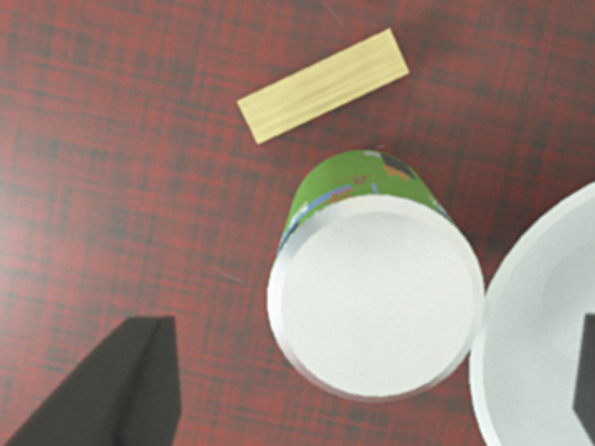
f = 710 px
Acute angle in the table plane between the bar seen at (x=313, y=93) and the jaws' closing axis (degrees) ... 25
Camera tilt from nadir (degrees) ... 13
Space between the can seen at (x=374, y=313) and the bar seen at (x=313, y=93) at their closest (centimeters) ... 2.0
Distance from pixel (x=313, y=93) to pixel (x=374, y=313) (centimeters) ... 12.1
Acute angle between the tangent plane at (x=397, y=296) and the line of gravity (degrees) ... 90
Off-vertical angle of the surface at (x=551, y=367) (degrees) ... 37
